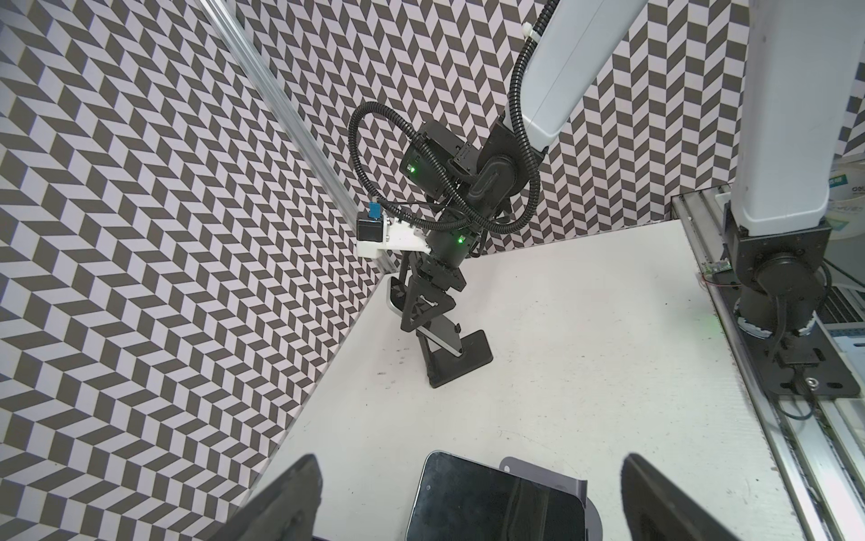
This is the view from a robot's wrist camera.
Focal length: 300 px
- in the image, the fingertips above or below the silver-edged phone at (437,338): below
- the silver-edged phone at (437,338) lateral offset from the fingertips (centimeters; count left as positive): 4
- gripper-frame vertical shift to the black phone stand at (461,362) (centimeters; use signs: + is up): -24
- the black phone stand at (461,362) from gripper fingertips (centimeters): 42
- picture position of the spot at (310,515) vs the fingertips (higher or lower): lower
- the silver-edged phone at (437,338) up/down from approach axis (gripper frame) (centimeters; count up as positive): -18
